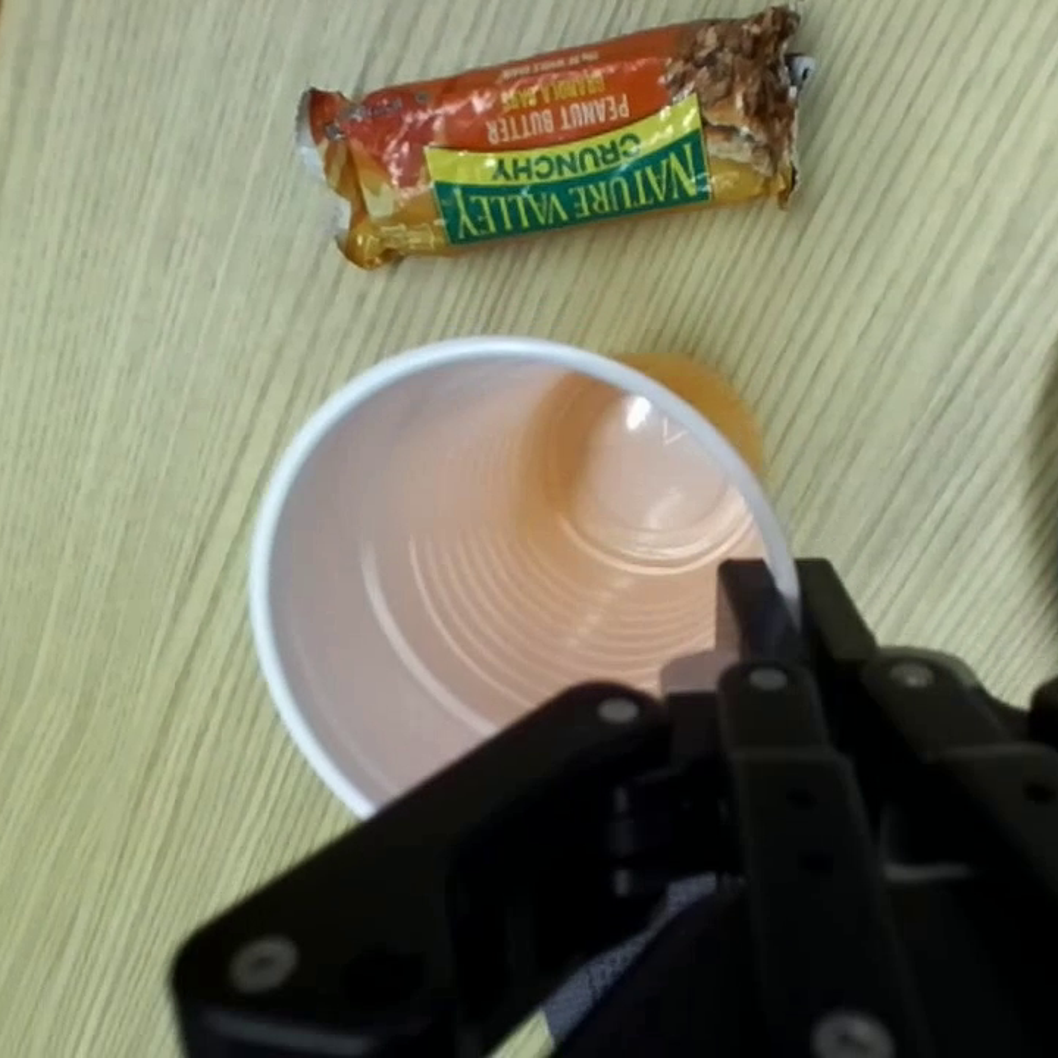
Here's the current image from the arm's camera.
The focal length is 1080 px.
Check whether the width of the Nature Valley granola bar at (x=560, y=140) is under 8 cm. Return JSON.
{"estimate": true}
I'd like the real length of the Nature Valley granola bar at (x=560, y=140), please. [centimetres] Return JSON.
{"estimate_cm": 11.8}
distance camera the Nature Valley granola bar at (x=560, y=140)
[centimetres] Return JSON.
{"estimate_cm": 26.1}
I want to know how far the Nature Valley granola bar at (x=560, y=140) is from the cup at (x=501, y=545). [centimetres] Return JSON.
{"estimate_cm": 10.0}
